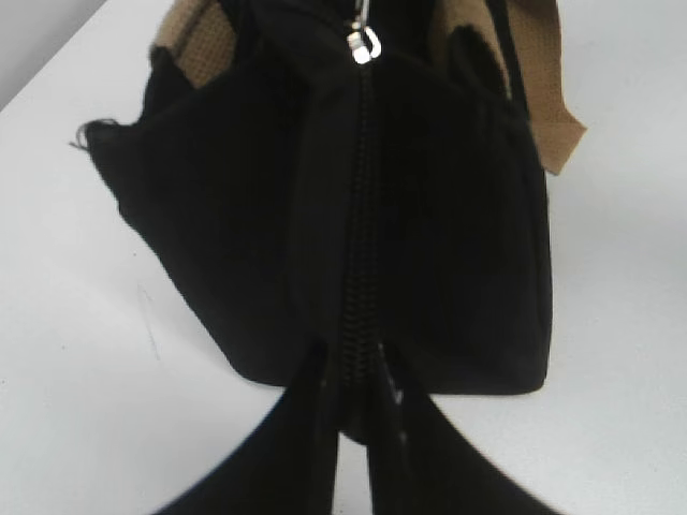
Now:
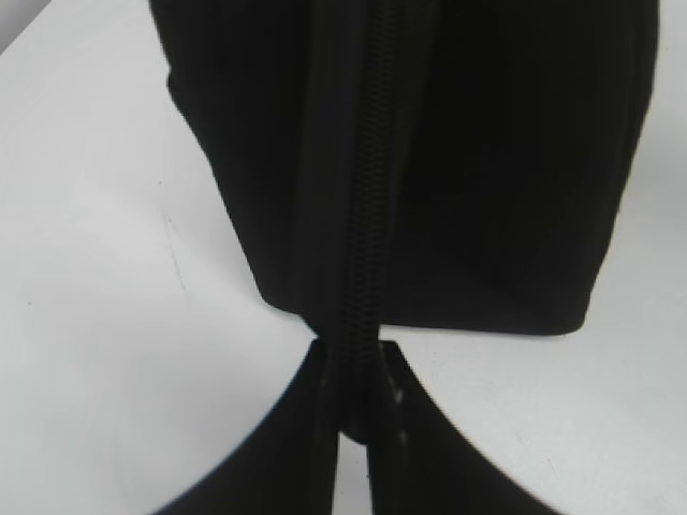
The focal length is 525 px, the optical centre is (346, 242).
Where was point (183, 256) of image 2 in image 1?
[157, 328]
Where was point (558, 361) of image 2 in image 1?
[524, 420]
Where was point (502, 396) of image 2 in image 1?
hidden
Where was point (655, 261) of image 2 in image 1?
[609, 317]
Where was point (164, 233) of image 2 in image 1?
[139, 305]
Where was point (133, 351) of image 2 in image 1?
[107, 427]
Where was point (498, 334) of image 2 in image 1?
[466, 395]
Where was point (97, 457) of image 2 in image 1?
out of view
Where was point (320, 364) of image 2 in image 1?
on the gripper
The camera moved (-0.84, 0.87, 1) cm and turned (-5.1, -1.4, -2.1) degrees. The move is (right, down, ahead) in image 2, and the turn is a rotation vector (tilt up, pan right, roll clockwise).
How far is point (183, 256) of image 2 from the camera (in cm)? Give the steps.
Match in image 1: (157, 328)
Lens distortion: small
With the camera's turn undone = (157, 328) rotated by (5.1, 1.4, 2.1) degrees = (171, 273)
Parallax in y = 273 - 256 = 17 px
Pixels from centre = 273 - 242 = 31 px
Depth = (focal length · move down - pixels from centre · move ahead) / parallax = (525 · 0.87 - 31 · 1) / 17 = (456.75 - 31) / 17 = 425.75 / 17 = 25.0 cm
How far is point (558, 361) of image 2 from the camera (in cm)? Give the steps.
Match in image 1: (524, 420)
Lens distortion: small
With the camera's turn undone = (524, 420) rotated by (5.1, 1.4, 2.1) degrees = (528, 377)
Parallax in x = 528 - 558 = -30 px
Pixels from centre = 528 - 346 = 182 px
Depth = (focal length · move right - pixels from centre · move ahead) / parallax = (525 · (-0.84) - 182 · 1) / (-30) = (-441 - 182) / (-30) = -623 / (-30) = 20.8 cm
